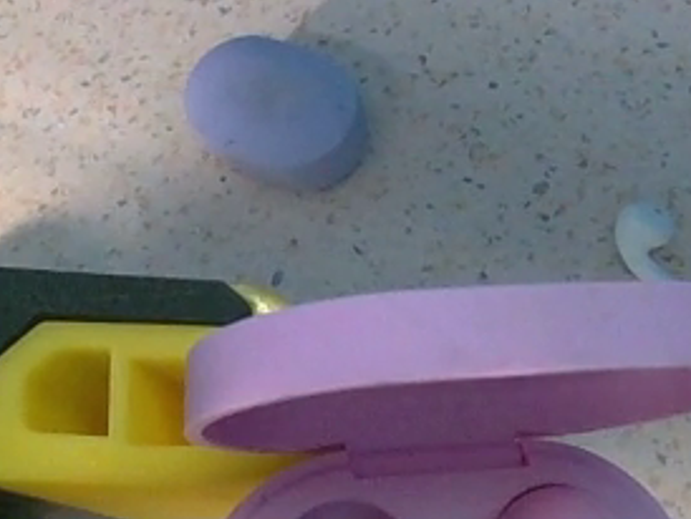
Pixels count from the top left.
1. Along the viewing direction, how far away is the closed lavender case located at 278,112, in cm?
Looks like 30.1 cm.
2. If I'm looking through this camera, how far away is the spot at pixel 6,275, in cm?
Its depth is about 11.8 cm.
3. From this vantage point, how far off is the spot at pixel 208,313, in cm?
It's about 12.1 cm away.
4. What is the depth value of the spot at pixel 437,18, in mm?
The camera is 331 mm from the spot at pixel 437,18.
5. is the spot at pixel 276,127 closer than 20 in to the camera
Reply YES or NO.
YES
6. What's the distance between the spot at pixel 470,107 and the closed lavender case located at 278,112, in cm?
The distance is about 6.2 cm.
